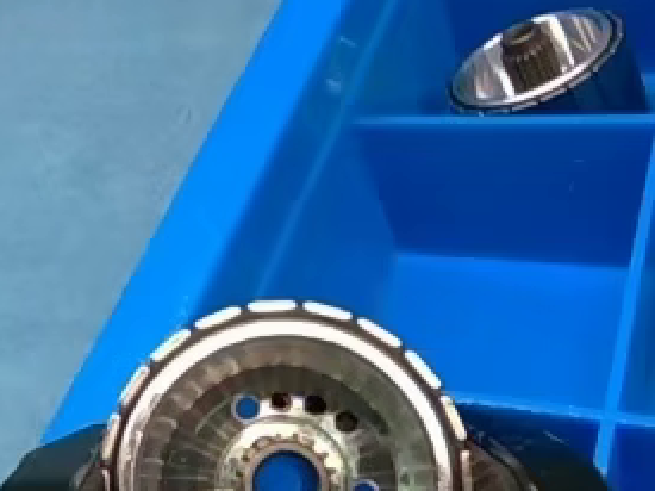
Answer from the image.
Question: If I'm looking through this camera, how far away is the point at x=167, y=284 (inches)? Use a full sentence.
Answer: The camera is separated from the point at x=167, y=284 by 5in.

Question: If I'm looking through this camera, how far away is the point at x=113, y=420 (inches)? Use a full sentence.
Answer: The camera is separated from the point at x=113, y=420 by 4in.

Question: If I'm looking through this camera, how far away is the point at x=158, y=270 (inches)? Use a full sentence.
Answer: The camera is separated from the point at x=158, y=270 by 5in.

